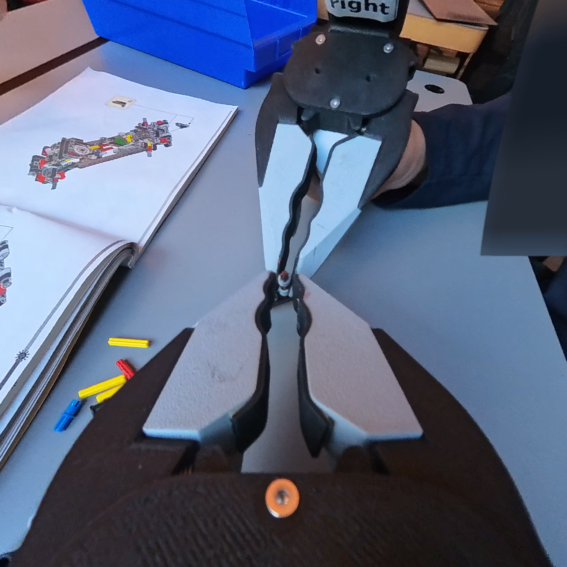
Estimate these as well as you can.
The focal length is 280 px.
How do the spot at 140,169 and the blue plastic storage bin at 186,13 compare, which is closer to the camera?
The spot at 140,169 is closer.
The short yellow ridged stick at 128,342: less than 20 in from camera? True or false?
True.
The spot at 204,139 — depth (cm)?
About 32.1 cm.
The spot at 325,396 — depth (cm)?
About 7.0 cm from the camera.
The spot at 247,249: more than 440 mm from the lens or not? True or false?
False.
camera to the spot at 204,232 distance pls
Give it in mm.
241 mm.
